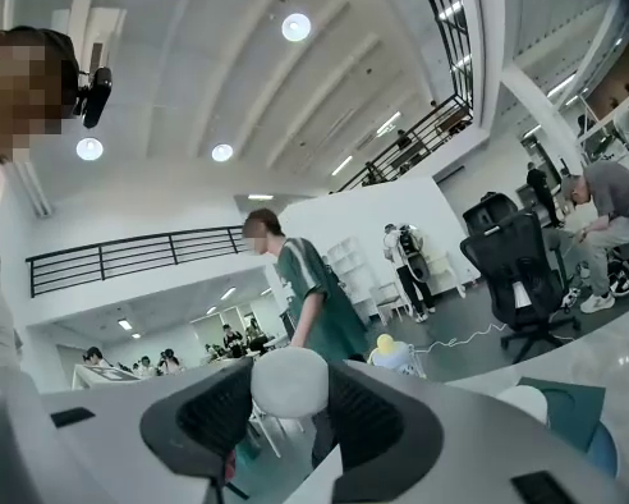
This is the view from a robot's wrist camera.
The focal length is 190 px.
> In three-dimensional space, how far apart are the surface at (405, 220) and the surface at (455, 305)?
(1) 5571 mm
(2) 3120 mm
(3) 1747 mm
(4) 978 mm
3
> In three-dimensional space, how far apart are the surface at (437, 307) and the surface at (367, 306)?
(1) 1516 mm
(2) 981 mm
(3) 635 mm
1
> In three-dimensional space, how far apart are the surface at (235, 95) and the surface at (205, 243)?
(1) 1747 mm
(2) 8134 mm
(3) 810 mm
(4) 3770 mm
4
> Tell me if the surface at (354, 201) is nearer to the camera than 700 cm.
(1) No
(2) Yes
2
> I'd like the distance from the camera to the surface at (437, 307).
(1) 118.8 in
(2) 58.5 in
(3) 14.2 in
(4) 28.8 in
1
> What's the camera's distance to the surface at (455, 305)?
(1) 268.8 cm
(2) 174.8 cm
1
